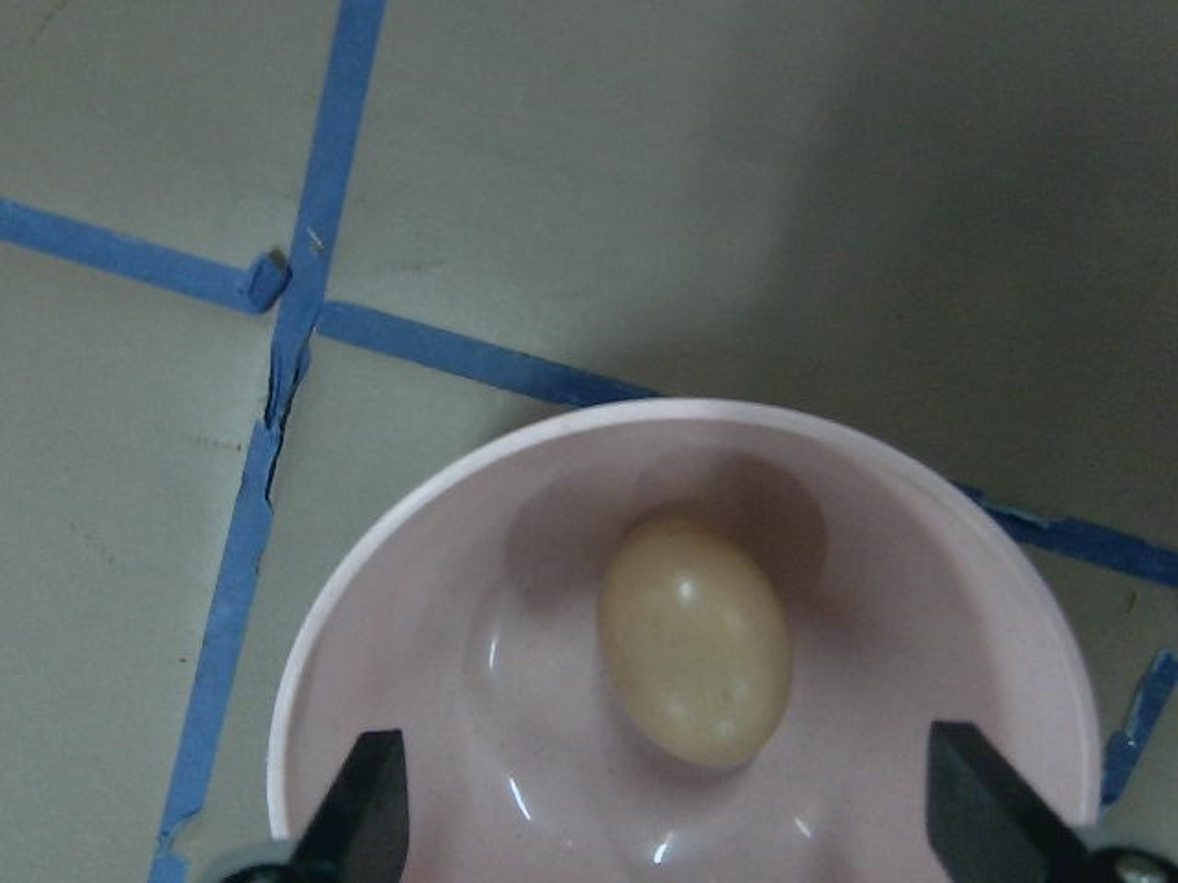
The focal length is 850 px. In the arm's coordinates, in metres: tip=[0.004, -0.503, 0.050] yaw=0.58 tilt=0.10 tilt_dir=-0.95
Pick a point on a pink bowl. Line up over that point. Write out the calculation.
Pink bowl: at (448, 633)
Where the gripper would land: (653, 705)
Gap right in the picture ~ -0.044 m
Gap up in the picture ~ 0.009 m
Picture right, in the arm's axes = (cos(yaw), sin(yaw)) = (cos(0.58), sin(0.58)) = (0.836, 0.548)
Picture up, in the arm's axes = (-sin(yaw), cos(yaw)) = (-0.548, 0.836)
Move = gap right * picture right + gap up * picture up = -0.044 * (0.836, 0.548) + 0.009 * (-0.548, 0.836) = (-0.042, -0.017) m
Target = tip + move = (0.004, -0.503) + (-0.042, -0.017) = (-0.038, -0.520) m
Length of the move = sqrt((-0.042)**2 + (-0.017)**2) = 0.045 m
Lined up before moving (within 0.02 m)? 0.045 >= 0.02, so no
